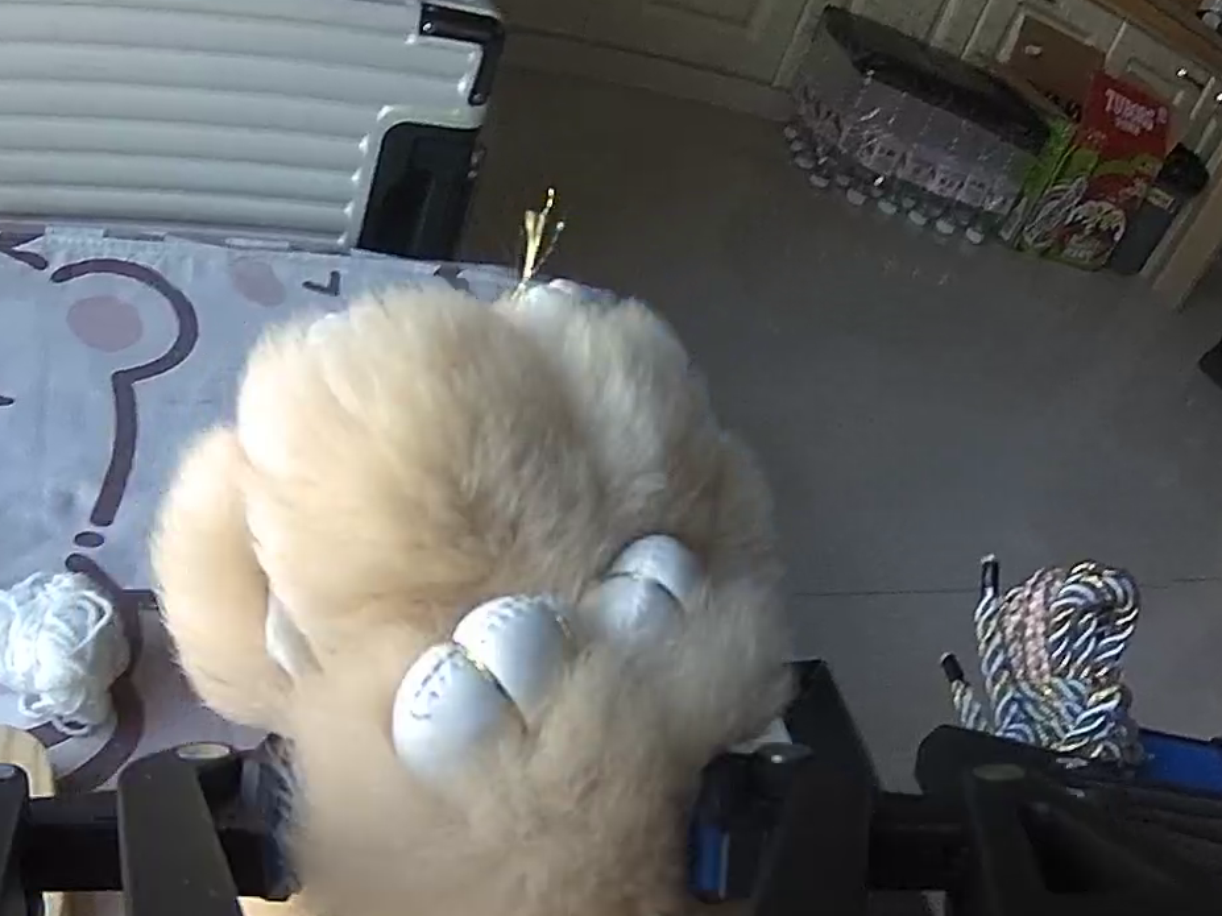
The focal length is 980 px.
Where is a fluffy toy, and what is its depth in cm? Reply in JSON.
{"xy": [472, 559], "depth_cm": 10.9}
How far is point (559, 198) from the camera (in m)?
1.167
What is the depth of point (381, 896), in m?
0.098
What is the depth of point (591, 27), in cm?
140.3
